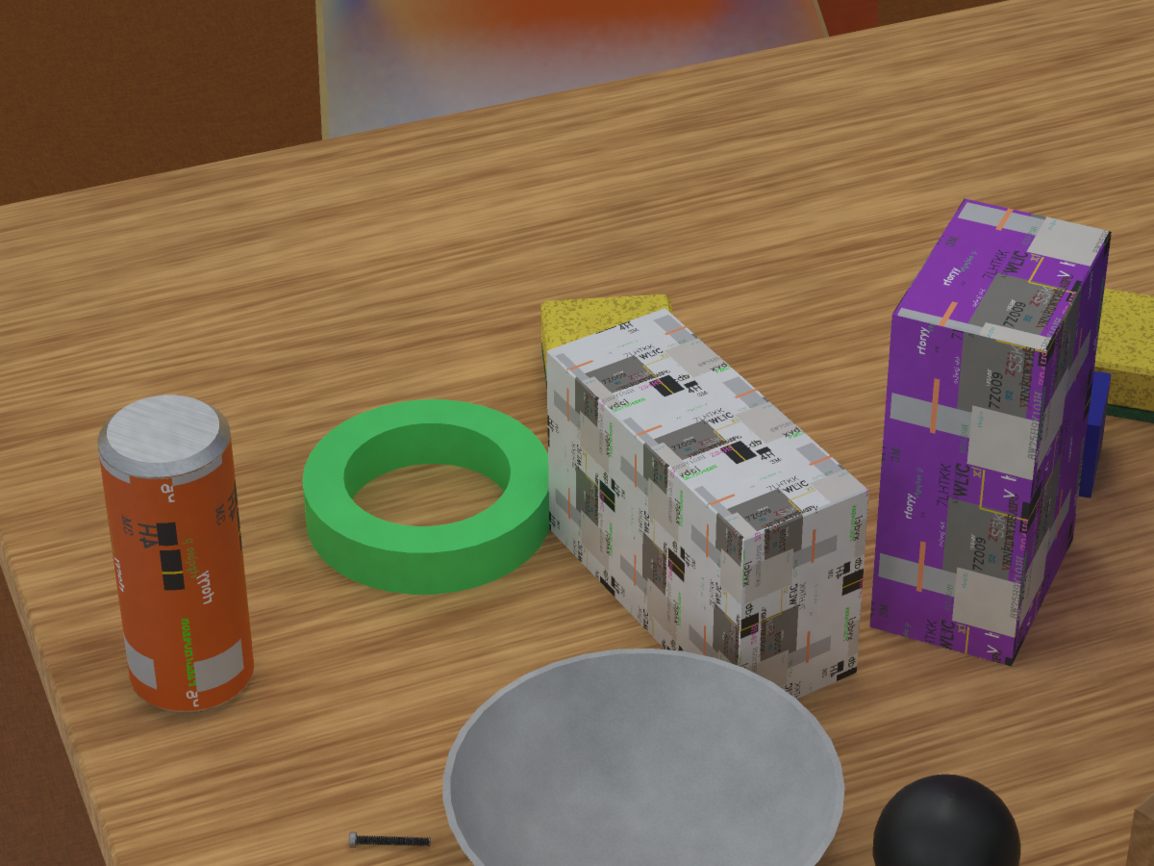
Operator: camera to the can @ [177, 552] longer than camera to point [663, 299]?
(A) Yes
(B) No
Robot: (B) No
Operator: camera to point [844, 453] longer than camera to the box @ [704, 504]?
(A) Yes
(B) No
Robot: (A) Yes
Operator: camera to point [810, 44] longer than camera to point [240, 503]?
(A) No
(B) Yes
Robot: (B) Yes
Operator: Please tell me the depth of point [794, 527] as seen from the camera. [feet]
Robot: 4 feet.
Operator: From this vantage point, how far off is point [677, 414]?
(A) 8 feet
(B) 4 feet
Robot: (B) 4 feet
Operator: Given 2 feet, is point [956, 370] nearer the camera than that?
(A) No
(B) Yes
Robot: (A) No
